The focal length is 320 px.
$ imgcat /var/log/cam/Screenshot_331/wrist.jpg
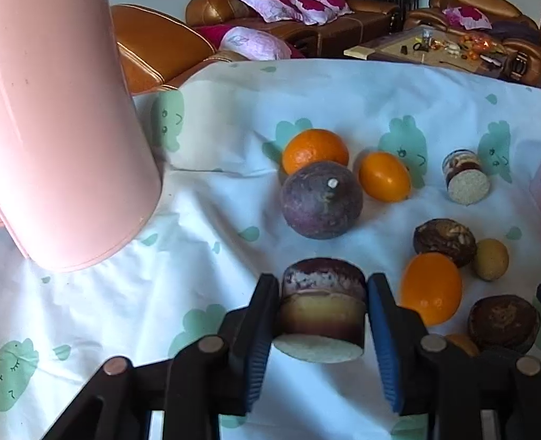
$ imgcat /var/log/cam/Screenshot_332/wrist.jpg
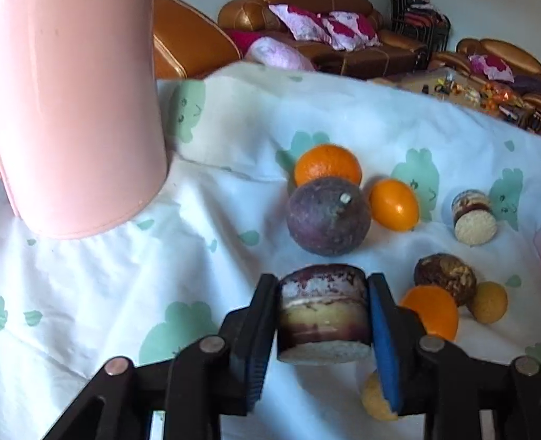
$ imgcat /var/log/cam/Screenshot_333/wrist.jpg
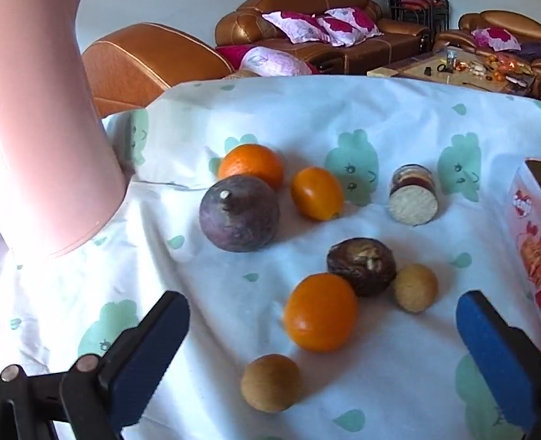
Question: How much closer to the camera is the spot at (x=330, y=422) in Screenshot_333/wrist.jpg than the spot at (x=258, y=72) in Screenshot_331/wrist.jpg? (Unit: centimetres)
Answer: 14.2

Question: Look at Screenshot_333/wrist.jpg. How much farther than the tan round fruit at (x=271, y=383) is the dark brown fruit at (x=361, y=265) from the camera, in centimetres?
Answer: 3.8

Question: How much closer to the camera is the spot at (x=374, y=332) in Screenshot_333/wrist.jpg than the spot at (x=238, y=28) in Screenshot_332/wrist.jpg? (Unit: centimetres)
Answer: 192.6

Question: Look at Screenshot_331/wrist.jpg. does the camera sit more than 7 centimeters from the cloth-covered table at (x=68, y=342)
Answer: Yes

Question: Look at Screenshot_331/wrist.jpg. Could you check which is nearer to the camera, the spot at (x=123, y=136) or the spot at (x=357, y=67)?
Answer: spot at (x=123, y=136)

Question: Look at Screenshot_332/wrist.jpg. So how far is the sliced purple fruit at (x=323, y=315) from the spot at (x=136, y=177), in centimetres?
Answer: 16.8

